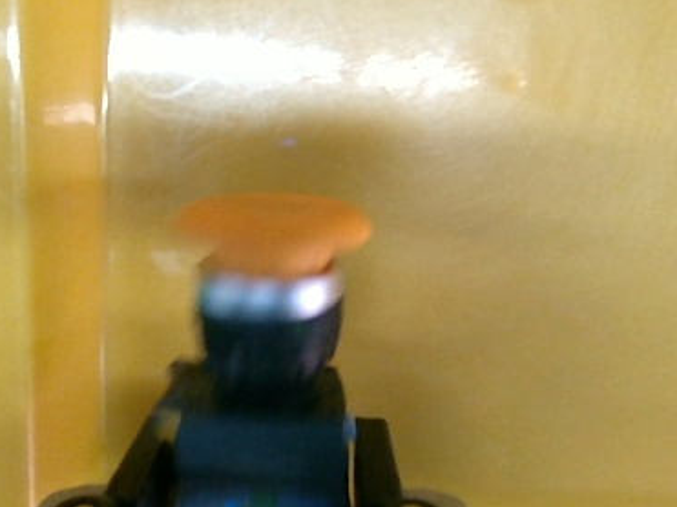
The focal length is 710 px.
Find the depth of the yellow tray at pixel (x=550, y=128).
Roughly 19.0 cm.
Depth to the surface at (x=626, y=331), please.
Roughly 20.3 cm.
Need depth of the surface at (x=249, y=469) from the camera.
Roughly 13.4 cm.
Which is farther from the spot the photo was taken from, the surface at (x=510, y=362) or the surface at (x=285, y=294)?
The surface at (x=510, y=362).
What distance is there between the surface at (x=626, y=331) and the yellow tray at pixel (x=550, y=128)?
Roughly 6.2 cm.
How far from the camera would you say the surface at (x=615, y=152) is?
Roughly 19.2 cm.
